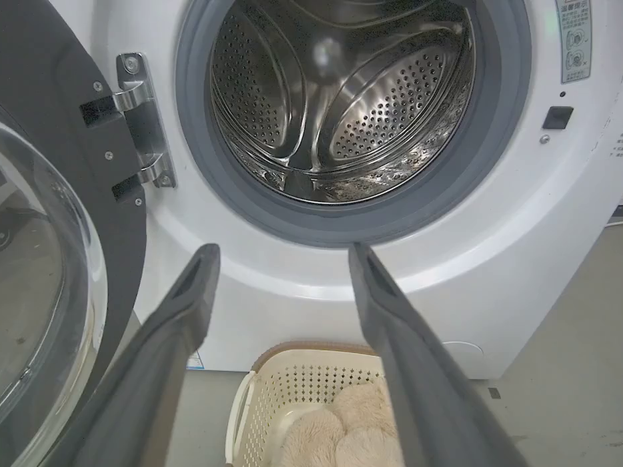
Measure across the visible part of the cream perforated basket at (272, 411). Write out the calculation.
Real size ~ 21.5 cm
Edges: (225, 457), (345, 344)
Size in pixels = sqrt((345 - 225)**2 + (457 - 344)**2) = 165 px
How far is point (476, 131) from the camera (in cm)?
33.7
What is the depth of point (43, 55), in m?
0.22
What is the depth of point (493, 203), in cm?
36.7
